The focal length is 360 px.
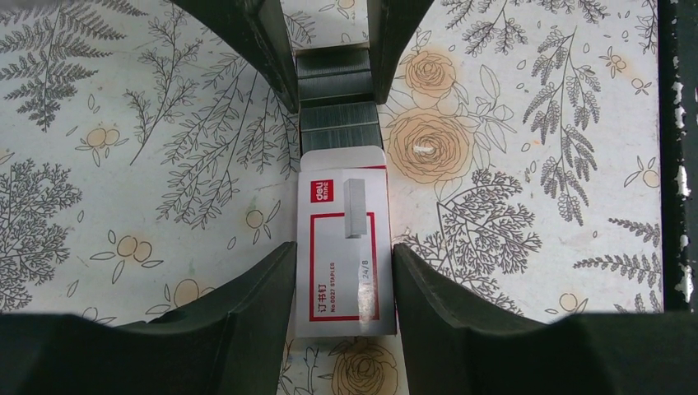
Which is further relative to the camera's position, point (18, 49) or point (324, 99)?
point (18, 49)

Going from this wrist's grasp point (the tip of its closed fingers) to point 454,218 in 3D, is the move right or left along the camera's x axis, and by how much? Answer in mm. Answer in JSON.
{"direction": "right", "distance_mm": 49}

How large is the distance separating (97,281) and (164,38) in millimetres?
131

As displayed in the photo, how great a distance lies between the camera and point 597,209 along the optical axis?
0.158 m

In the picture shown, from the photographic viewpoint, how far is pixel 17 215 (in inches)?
6.42

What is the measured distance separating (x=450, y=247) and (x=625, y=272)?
0.075 m

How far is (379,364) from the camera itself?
14.1cm

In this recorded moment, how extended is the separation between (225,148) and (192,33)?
2.97 inches

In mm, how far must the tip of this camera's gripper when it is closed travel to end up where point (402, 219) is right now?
29

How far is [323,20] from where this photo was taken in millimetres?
194

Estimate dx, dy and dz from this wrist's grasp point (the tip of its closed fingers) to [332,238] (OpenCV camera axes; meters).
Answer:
(-0.005, -0.004, -0.005)

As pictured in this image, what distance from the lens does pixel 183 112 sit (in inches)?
7.01

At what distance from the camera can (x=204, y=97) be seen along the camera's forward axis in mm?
181

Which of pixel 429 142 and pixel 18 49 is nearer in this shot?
pixel 429 142

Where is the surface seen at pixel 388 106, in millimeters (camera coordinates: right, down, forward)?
(19, -47, 177)

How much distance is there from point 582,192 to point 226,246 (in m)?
0.163

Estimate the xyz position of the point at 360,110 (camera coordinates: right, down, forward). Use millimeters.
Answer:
(5, -42, 165)

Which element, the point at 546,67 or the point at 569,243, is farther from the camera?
the point at 546,67

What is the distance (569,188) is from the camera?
161mm

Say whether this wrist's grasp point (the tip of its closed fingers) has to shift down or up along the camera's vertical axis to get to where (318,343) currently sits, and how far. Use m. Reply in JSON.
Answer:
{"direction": "down", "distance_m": 0.039}

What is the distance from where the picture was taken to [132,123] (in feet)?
0.580

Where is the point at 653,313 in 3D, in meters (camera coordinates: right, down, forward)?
(0.029, 0.011, 0.034)

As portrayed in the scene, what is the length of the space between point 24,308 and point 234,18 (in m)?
0.153

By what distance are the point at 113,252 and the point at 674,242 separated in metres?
0.248

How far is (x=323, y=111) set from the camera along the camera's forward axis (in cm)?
16.7
